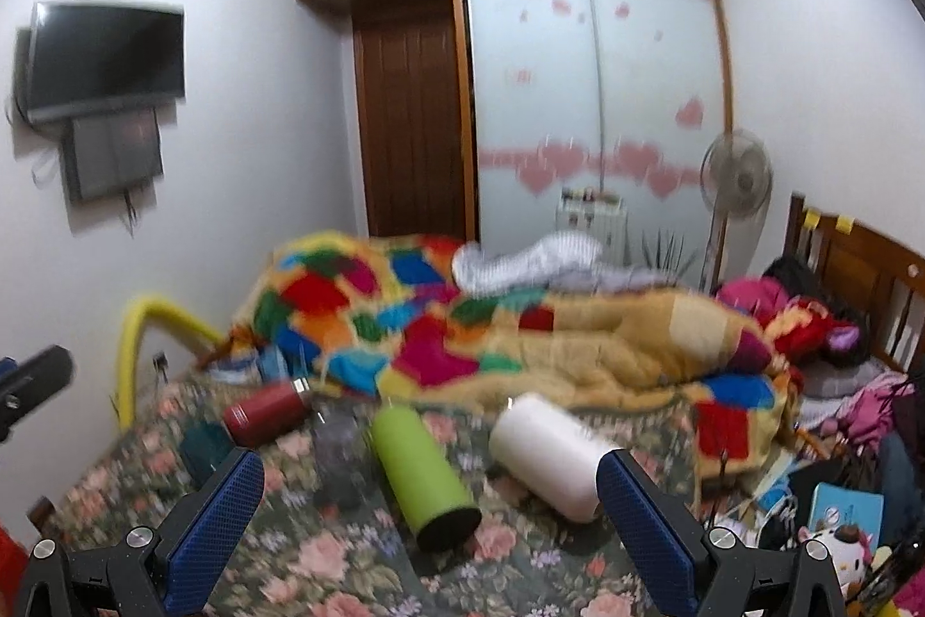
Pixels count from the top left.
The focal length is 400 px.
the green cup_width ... 6.5cm
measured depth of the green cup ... 35.8cm
